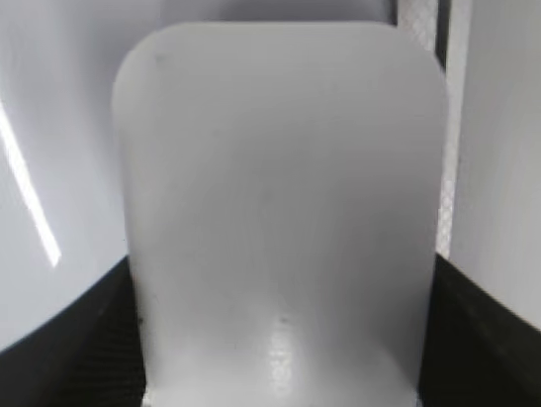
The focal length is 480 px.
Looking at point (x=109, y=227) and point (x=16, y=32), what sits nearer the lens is point (x=16, y=32).
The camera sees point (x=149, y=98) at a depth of 8.5 centimeters.
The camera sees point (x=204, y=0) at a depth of 12.0 centimeters.
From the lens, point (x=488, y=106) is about 13.3 centimeters away.
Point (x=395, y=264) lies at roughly 9.5 centimeters from the camera.
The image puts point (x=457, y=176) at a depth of 14.5 centimeters.
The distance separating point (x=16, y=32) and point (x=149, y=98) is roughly 6.8 centimeters.
